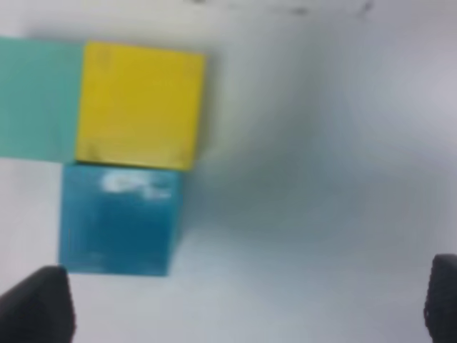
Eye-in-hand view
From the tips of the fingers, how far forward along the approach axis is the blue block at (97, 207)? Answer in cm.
approx. 3.4 centimeters
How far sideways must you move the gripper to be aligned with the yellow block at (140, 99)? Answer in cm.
left 3.4 centimeters
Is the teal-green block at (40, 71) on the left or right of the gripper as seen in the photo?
left
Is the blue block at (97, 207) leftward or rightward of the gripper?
left
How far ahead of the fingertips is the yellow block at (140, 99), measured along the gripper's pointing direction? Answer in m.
approx. 0.048 meters
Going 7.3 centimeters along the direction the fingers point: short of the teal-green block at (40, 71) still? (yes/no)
no
